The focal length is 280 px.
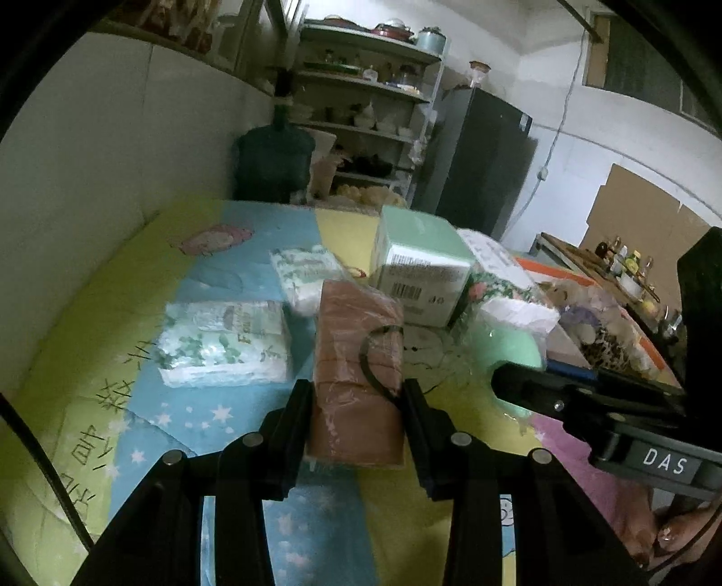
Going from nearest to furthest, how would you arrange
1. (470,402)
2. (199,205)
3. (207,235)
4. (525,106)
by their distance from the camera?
(470,402), (207,235), (199,205), (525,106)

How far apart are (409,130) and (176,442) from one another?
2101 mm

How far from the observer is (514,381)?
0.372 ft

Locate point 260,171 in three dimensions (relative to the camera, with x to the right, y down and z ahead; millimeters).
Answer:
(-320, -466, 776)

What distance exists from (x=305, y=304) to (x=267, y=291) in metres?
0.046

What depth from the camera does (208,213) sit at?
12.45 inches

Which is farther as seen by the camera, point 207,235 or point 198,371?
point 207,235

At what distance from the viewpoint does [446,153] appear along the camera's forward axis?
65.55 inches

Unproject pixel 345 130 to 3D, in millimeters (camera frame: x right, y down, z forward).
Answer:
(-93, -1349, 1713)

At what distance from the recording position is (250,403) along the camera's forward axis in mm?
137

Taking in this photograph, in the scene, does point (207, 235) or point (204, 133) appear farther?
point (204, 133)

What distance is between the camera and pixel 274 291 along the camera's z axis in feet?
0.713

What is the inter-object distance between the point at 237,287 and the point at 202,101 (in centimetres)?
48.0

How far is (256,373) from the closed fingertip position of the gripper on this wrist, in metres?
0.054

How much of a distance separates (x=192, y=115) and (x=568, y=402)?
621mm

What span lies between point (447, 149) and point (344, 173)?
29.85 inches

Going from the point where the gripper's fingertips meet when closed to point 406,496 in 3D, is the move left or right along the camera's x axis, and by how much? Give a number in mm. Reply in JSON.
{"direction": "right", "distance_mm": 24}

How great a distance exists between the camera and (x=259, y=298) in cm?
20.7

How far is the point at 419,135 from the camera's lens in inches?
63.24

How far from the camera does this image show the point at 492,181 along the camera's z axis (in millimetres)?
1738

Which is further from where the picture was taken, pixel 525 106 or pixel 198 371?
pixel 525 106

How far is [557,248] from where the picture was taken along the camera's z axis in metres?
1.025

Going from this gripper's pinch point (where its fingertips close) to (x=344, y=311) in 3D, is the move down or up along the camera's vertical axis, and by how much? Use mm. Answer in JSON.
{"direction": "up", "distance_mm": 36}

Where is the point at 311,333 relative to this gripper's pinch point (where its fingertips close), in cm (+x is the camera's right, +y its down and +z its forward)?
(-3.2, -2.1, 5.8)

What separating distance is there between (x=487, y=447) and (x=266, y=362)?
0.356ft

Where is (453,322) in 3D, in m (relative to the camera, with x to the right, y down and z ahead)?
(0.077, 0.007, 0.216)

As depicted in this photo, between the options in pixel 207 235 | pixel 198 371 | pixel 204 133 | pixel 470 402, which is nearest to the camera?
pixel 198 371
